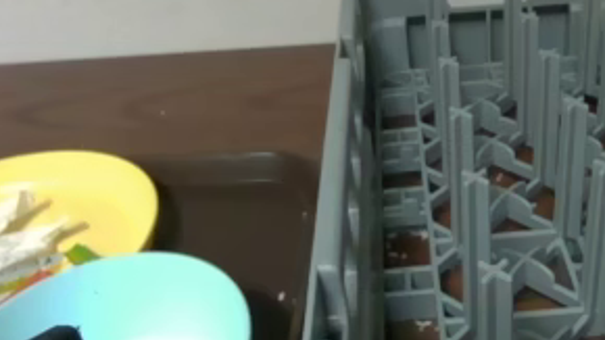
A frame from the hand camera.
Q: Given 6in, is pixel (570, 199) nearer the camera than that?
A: nope
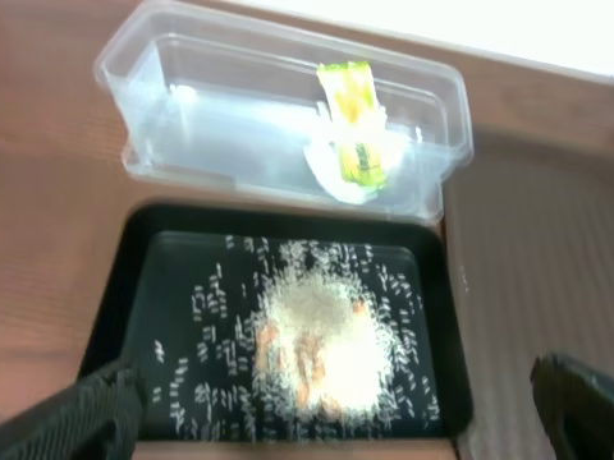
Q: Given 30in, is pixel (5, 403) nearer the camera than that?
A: yep
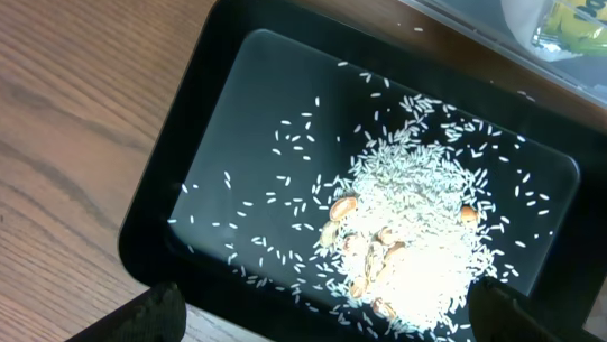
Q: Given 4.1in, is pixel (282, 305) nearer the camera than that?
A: nope
